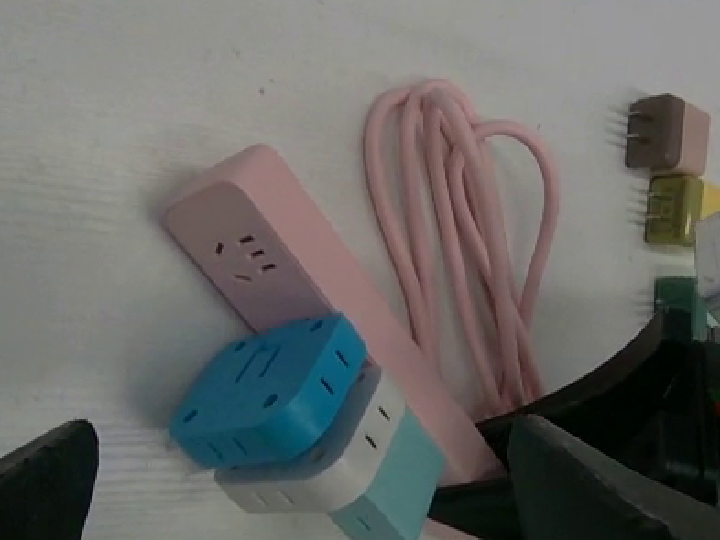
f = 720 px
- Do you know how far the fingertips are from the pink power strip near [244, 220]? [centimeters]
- Looks like 10.9 cm.
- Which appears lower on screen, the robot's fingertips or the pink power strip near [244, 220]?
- The robot's fingertips are lower in the photo.
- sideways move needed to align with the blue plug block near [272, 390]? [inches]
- 0.6 in left or so.
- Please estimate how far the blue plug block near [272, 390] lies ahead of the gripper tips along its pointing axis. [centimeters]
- 5.2 cm from the fingertips.
